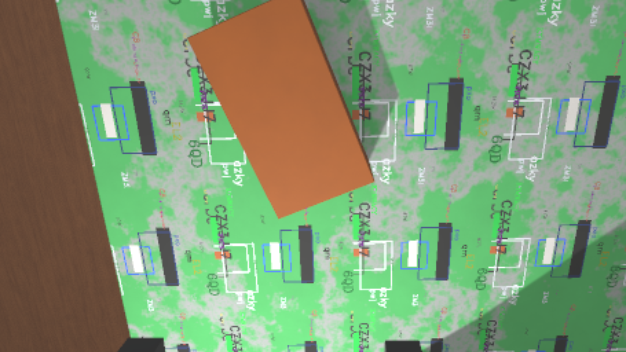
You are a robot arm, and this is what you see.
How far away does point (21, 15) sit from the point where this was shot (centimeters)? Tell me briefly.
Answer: Close to 111.2 cm.
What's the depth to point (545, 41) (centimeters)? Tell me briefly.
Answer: Roughly 40.4 cm from the viewpoint.
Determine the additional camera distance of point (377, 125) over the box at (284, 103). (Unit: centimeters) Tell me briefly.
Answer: Depth difference is 8.1 cm.
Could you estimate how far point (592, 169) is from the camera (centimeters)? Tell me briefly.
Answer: About 44.2 cm.
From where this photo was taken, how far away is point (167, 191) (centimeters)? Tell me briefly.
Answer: Somewhere near 48.7 cm.
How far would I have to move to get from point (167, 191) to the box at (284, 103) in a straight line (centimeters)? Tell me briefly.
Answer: They're about 21.3 cm apart.
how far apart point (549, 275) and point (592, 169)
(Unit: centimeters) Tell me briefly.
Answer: About 15.0 cm apart.
